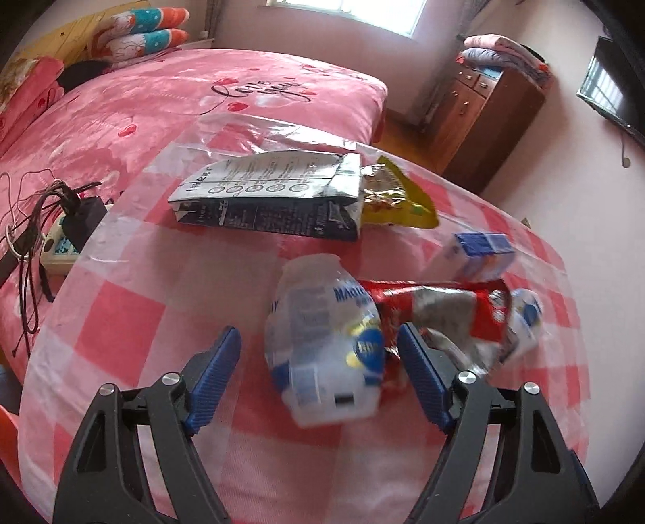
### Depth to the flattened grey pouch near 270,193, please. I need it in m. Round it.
Approx. 0.13 meters.

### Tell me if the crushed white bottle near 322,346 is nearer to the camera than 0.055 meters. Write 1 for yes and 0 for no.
0

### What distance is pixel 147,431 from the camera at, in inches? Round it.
Approx. 3 inches.

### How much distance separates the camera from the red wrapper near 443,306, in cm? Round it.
Approx. 12 centimeters.

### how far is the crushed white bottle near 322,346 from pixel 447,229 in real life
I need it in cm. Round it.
Approx. 19 centimeters.

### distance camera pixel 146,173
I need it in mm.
Approx. 181 millimeters.

